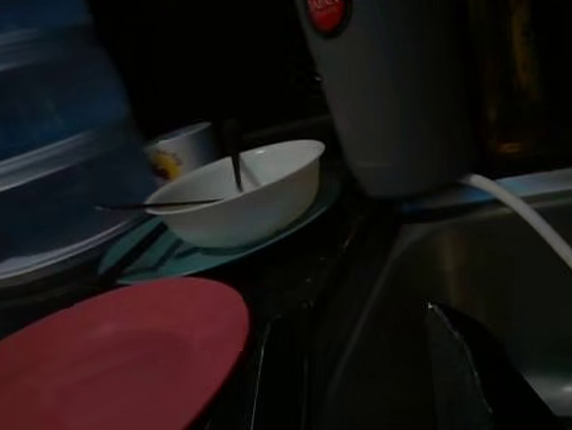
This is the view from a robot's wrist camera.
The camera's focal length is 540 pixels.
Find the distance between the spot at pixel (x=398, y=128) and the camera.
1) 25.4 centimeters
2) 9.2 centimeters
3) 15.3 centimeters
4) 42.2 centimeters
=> 4) 42.2 centimeters
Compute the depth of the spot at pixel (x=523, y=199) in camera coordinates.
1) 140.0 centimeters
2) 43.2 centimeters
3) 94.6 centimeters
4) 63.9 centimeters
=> 2) 43.2 centimeters
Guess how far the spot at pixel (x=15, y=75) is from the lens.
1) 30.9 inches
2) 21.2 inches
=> 2) 21.2 inches
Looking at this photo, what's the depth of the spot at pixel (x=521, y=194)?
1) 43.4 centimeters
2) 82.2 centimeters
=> 1) 43.4 centimeters
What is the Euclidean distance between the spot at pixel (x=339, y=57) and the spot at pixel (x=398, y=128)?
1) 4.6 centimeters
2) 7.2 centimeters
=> 2) 7.2 centimeters
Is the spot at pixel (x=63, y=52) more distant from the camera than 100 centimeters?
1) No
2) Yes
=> 1) No
